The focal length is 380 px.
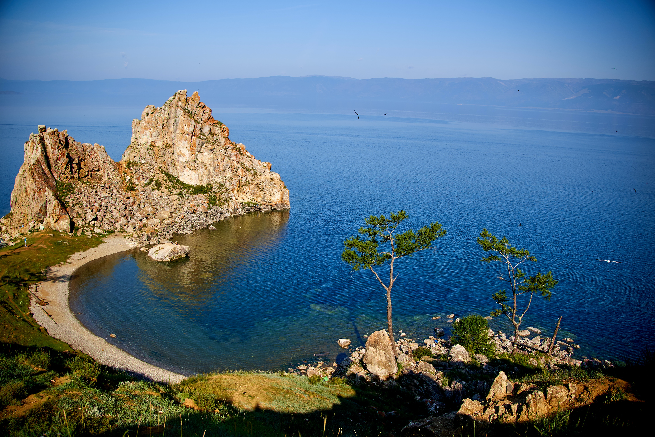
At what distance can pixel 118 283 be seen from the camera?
2210 inches

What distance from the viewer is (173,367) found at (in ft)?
122

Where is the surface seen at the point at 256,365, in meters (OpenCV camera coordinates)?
(-7.16, 14.75, 38.03)

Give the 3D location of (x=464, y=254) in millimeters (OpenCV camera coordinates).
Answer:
(24103, 6362, 67000)

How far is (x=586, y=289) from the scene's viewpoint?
181ft

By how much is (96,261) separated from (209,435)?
58290 millimetres

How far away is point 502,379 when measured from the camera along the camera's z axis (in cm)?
1961

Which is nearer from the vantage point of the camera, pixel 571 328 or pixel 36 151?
pixel 571 328

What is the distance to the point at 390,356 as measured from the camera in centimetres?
3266

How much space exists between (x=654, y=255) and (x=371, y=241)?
62.0 metres

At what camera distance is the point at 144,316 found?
47.1 m

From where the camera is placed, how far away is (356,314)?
48.8 meters

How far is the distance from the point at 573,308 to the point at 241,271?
48152 mm

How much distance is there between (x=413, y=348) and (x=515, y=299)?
1273 cm

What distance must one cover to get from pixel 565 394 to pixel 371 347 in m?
18.7

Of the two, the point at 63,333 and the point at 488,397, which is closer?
the point at 488,397

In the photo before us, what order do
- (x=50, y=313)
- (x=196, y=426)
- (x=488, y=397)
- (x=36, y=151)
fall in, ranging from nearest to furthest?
(x=196, y=426), (x=488, y=397), (x=50, y=313), (x=36, y=151)

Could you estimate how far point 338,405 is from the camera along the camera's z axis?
24531mm

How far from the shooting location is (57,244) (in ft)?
210

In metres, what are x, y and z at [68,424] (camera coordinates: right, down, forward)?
(-9.03, 7.17, 13.23)

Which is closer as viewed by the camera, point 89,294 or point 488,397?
point 488,397

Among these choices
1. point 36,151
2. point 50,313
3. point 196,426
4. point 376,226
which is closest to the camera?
point 196,426

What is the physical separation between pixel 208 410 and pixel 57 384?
6.92 meters
